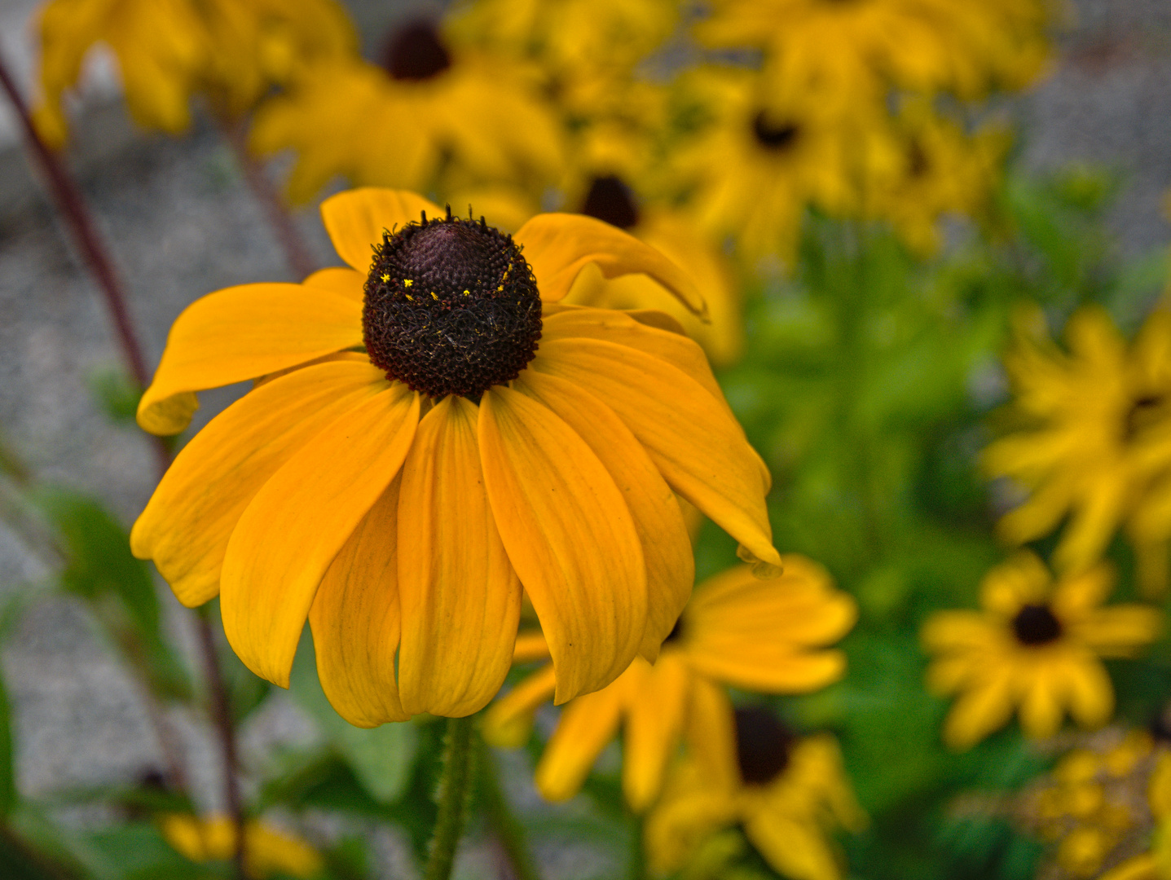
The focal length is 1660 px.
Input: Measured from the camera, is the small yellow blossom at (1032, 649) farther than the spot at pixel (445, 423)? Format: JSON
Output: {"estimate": true}
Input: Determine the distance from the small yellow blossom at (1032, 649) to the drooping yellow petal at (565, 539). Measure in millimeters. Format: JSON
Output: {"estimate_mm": 178}
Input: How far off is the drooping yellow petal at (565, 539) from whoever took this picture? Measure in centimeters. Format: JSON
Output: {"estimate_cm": 16.4}
